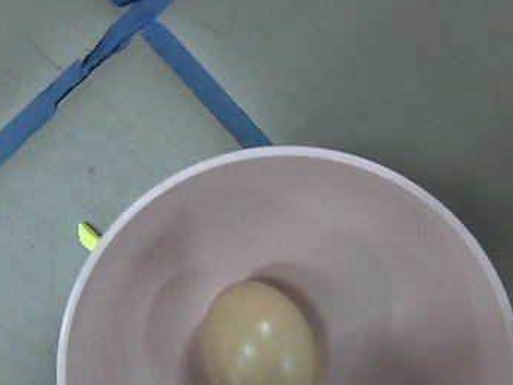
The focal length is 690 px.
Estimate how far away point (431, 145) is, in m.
0.284
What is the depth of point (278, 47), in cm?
28.0
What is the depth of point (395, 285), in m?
0.268
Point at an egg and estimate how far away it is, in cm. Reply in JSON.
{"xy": [258, 345], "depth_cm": 25.3}
